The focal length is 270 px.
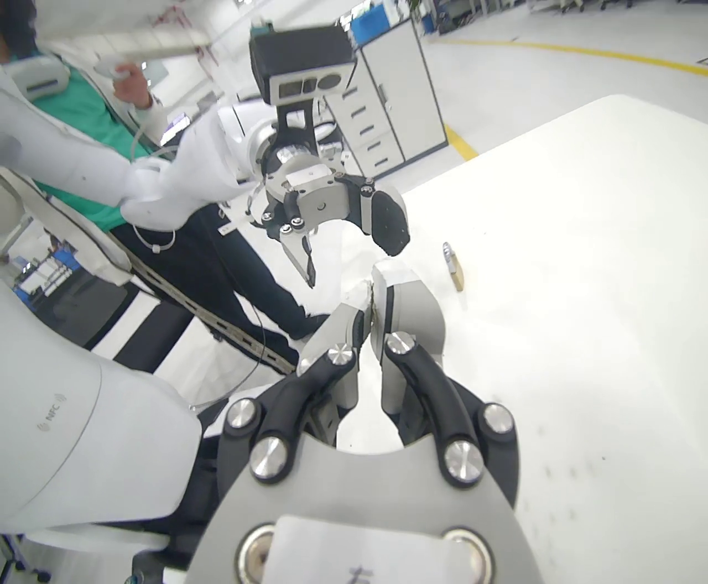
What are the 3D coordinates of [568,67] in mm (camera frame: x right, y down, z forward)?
(1916, -1935, 2208)

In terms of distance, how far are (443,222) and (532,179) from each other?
0.488ft

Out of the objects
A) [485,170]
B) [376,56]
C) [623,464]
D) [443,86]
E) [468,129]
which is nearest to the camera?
[623,464]

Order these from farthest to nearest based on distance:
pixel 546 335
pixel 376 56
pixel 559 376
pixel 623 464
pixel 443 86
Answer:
pixel 443 86, pixel 376 56, pixel 546 335, pixel 559 376, pixel 623 464

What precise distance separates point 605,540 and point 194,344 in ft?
8.880

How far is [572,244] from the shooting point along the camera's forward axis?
30.3cm

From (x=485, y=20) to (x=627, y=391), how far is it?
729.0cm

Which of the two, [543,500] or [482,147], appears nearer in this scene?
[543,500]

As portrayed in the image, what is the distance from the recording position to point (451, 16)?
4812 mm

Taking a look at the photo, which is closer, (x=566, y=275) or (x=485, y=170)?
(x=566, y=275)

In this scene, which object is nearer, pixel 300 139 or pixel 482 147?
pixel 300 139

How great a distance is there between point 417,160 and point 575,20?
10.756ft

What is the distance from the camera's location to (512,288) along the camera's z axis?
0.306 m

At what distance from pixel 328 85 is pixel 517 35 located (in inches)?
210.48

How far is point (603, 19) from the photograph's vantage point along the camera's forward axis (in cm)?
268.1

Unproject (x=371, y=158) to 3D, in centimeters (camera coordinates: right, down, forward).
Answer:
(13.8, -110.9, 239.7)

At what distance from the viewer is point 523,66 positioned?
8.770 ft

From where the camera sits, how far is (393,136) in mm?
2272

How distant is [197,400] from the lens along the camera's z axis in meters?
1.824

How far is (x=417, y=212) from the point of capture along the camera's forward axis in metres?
0.495

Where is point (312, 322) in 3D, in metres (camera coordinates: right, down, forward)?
(-0.244, 0.236, 1.470)

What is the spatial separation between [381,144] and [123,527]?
8.474 feet

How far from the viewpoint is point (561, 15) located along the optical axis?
3438mm
